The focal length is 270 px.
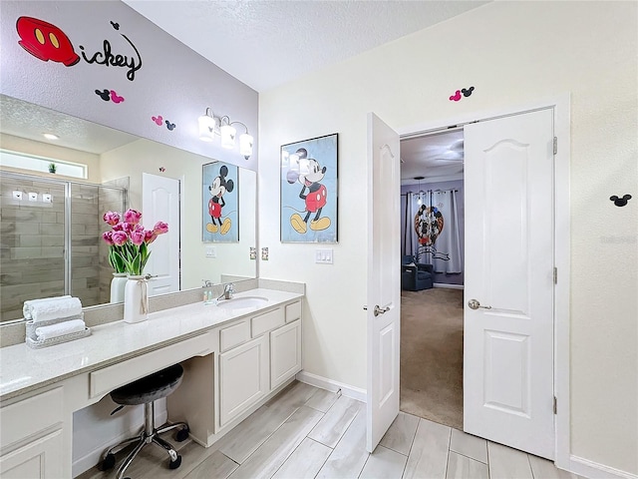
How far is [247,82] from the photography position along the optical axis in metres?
2.61

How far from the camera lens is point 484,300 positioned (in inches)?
70.6

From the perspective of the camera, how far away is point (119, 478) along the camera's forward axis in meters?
1.41

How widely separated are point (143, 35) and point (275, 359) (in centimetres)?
255

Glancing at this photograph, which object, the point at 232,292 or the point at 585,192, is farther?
the point at 232,292

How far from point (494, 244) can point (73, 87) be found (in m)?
2.72

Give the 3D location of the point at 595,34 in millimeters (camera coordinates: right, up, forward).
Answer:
(1528, 1132, 1496)

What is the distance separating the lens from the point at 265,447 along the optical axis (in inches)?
67.8

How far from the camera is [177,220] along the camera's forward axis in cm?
212

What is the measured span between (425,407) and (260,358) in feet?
4.45

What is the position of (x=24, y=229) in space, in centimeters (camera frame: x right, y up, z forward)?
(-151, 5, 138)

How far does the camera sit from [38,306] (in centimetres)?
134

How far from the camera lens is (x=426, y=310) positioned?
16.0ft

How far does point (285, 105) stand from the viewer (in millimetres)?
2627

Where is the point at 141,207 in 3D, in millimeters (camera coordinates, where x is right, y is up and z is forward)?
(-1210, 220, 1842)

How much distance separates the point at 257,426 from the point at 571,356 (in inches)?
79.8

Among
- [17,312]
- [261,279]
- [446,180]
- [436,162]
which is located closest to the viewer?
[17,312]

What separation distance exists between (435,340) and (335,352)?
5.81ft

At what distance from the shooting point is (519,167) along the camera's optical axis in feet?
5.50

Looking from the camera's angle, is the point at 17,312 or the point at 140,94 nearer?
the point at 17,312

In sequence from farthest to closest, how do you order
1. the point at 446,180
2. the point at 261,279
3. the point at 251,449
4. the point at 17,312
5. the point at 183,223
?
the point at 446,180 > the point at 261,279 > the point at 183,223 > the point at 251,449 > the point at 17,312

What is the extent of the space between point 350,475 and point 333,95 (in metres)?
2.72

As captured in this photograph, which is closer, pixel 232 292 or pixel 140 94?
pixel 140 94
